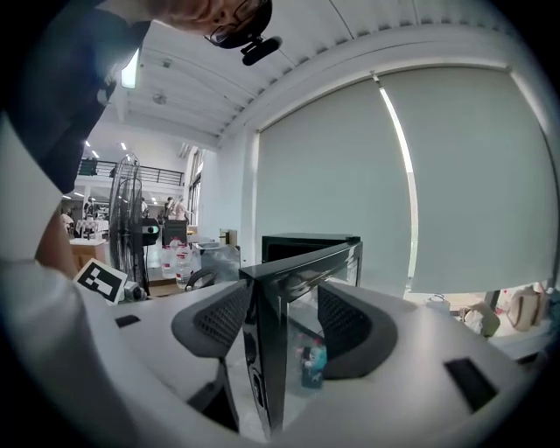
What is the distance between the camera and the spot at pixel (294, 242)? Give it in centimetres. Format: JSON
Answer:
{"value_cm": 50.5}
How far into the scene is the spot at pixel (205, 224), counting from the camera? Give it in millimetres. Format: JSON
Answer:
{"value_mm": 2988}
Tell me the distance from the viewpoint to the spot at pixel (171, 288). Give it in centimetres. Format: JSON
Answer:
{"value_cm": 150.8}
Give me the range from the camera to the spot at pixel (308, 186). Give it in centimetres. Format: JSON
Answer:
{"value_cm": 137.0}
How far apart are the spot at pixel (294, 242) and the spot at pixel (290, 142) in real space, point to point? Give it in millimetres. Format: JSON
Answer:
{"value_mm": 1494}
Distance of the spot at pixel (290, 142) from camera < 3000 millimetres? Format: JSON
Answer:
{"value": true}
